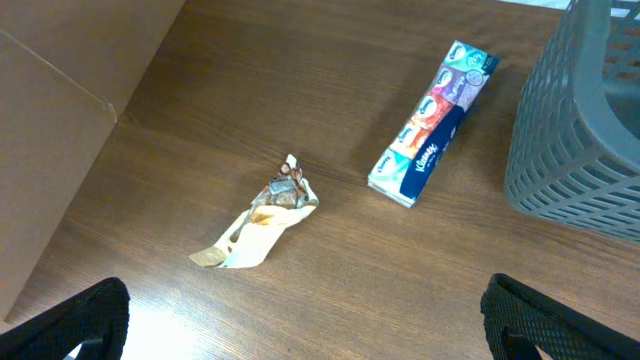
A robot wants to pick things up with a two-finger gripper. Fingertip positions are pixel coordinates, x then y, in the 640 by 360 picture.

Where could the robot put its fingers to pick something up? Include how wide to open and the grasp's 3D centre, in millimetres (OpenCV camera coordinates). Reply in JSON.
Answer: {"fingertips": [[407, 113], [460, 136]], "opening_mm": 87, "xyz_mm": [172, -86, 497]}

